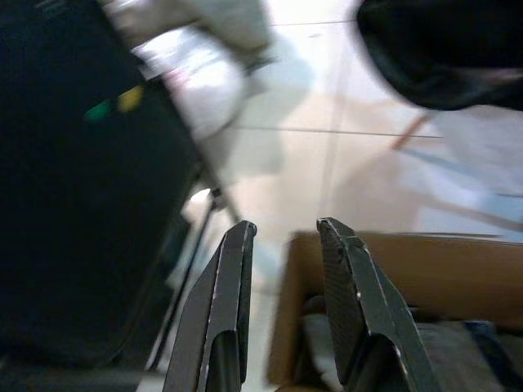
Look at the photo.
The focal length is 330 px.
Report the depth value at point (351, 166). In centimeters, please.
About 93.7 centimeters.
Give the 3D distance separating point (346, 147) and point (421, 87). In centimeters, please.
About 48.2 centimeters.
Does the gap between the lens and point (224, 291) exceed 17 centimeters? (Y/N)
N.
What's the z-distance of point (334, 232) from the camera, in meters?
About 0.099 meters.
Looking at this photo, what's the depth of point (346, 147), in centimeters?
About 97.2 centimeters.
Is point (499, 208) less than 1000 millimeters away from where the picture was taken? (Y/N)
Y.
